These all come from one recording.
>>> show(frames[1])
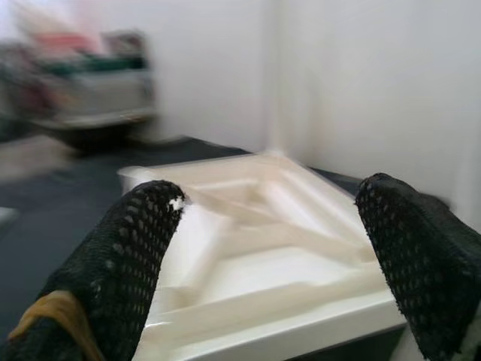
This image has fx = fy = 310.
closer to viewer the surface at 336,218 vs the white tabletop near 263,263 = the white tabletop near 263,263
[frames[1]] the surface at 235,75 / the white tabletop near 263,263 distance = 24 inches
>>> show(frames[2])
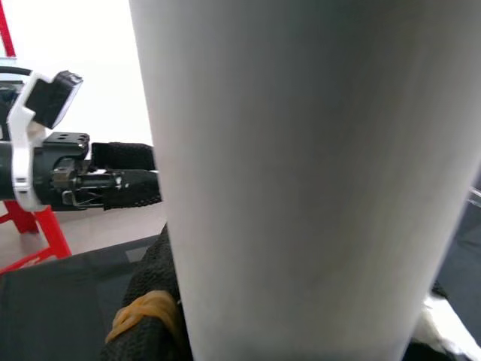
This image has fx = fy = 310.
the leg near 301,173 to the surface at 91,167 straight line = 9 inches
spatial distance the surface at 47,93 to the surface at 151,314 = 8 inches
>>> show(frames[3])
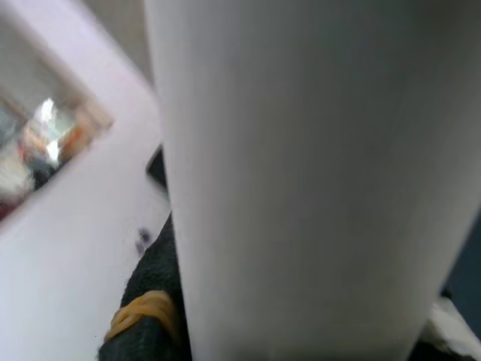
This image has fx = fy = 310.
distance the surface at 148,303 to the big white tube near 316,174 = 2 inches
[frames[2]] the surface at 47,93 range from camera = 8 inches
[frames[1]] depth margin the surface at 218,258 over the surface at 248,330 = 4 inches
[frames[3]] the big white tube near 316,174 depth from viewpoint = 2 inches
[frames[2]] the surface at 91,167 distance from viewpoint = 9 inches
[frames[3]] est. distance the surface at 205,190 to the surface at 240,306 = 1 inch
